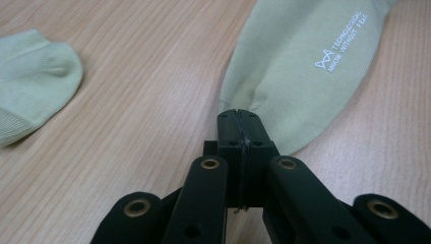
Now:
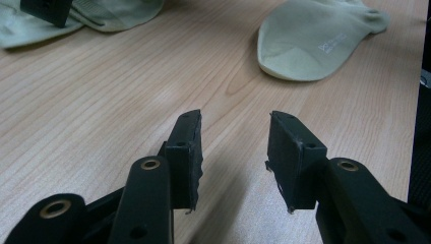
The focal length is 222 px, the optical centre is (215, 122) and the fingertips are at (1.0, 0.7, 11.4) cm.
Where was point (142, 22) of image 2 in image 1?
[59, 109]
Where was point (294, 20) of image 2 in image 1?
[275, 31]
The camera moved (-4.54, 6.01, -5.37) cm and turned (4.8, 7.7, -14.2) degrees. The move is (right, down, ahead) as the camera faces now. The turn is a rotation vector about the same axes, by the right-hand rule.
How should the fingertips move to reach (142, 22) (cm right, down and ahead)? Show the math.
Same point in image 1: (59, 109)
Lens distortion: small
With the camera's turn undone = (59, 109) rotated by (-4.8, -7.7, 14.2) degrees = (18, 81)
Parallax in x = 18 - 142 = -124 px
Pixels from centre = 18 - 215 = -197 px
Depth = (focal length · move right - pixels from centre · move ahead) / parallax = (222 · (-4.54) - (-197) · (-5.37)) / (-124) = (-1007.88 - 1057.89) / (-124) = -2065.77 / (-124) = 16.7 cm
Right of the camera = (x - centre x) · depth / focal length = (142 - 215) · 16.7 / 222 = -5.5 cm
Down from the camera = (y - centre y) · depth / focal length = (22 - 122) · 16.7 / 222 = -7.5 cm
From the fingertips = (right, down, depth) - fingertips = (-5.5, -7.5, 16.7) - (1.0, 0.7, 11.4) = (-6.5, -8.2, 5.3) cm
Between the fingers? no
